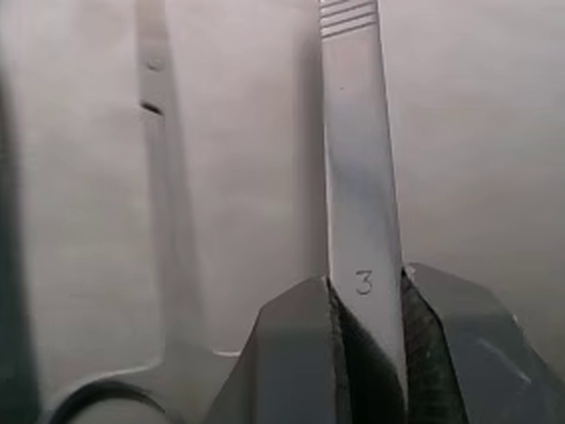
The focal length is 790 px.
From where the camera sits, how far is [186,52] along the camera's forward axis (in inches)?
5.88

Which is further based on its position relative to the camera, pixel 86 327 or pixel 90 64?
pixel 90 64

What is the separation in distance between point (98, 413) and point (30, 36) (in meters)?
0.074

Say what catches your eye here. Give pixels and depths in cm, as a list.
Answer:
- scalpel handle (353, 62): 11.0 cm
- scissors (182, 319): 12.3 cm

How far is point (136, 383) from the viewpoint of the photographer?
4.54 inches

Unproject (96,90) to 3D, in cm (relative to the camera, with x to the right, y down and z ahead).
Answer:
(-3.4, -2.2, 14.4)

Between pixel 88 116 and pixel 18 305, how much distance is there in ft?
0.125

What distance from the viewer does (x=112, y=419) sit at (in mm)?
112

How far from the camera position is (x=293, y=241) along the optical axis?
0.131 m

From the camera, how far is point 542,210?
0.451 feet

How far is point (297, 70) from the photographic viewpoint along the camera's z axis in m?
0.148

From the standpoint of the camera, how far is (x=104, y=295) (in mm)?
124

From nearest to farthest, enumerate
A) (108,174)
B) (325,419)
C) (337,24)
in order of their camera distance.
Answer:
(325,419)
(337,24)
(108,174)

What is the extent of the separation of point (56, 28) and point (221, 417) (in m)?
0.102

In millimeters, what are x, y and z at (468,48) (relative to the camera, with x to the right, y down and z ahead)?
(37, -32, 155)

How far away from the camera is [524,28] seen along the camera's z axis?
15.9cm

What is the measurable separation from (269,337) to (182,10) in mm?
94

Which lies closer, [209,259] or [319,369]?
[319,369]
